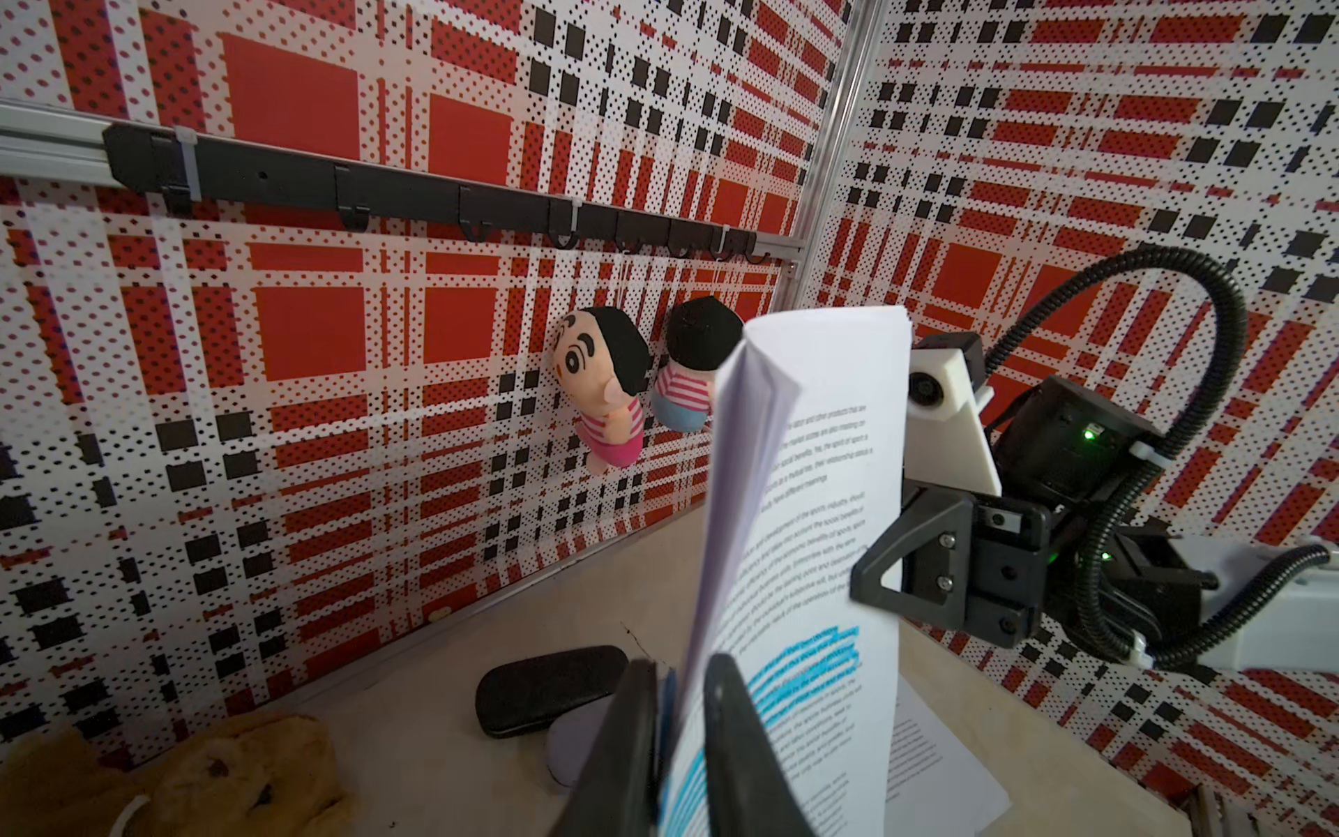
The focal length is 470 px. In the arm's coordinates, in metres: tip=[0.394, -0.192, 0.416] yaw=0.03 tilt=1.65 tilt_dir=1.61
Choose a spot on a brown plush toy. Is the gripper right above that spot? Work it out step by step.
Brown plush toy: at (244, 780)
Going straight down, the gripper lands at: (677, 679)
Offset right in the picture ≈ -0.243 m
Offset up in the picture ≈ 0.138 m, after correcting for the viewing angle (in raw pixels, the point is below the landing spot)
Picture right, in the arm's axes = (cos(yaw), sin(yaw)) = (cos(0.03), sin(0.03)) = (1.000, 0.030)
Picture up, in the arm's axes = (-sin(yaw), cos(yaw)) = (-0.030, 1.000)
Move = offset right × picture right + offset up × picture up = -0.243 × (1.000, 0.030) + 0.138 × (-0.030, 1.000) = (-0.247, 0.131) m
Target = tip + move = (0.394, -0.192) + (-0.247, 0.131) = (0.147, -0.061) m
Distance to move = √((-0.247)² + 0.131²) = 0.280 m
Lined up (within 0.02 m)? 0.280 ≥ 0.02, so no
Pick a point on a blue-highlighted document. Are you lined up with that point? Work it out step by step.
Blue-highlighted document: at (802, 626)
Going straight down, the gripper lands at: (677, 679)
Offset right in the picture ≈ 0.068 m
Offset up in the picture ≈ 0.087 m
Picture right, in the arm's axes = (cos(yaw), sin(yaw)) = (cos(0.03), sin(0.03)) = (1.000, 0.030)
Picture up, in the arm's axes = (-sin(yaw), cos(yaw)) = (-0.030, 1.000)
Move = offset right × picture right + offset up × picture up = 0.068 × (1.000, 0.030) + 0.087 × (-0.030, 1.000) = (0.065, 0.089) m
Target = tip + move = (0.394, -0.192) + (0.065, 0.089) = (0.459, -0.103) m
Distance to move = √(0.065² + 0.089²) = 0.110 m
Lined up (within 0.02 m)? 0.110 ≥ 0.02, so no
